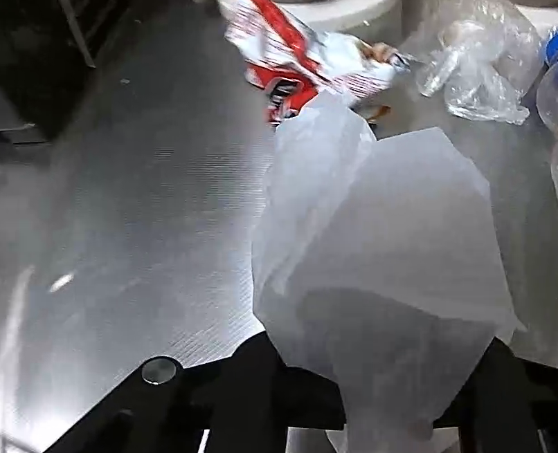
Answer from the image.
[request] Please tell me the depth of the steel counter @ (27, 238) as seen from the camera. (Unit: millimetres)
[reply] 230
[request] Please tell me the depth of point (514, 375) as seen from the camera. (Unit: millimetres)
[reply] 69
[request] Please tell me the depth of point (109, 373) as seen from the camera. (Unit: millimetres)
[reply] 187
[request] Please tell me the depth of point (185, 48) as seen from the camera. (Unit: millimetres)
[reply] 284
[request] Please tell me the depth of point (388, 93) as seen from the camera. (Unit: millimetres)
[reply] 236
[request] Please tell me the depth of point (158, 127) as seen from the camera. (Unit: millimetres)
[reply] 252
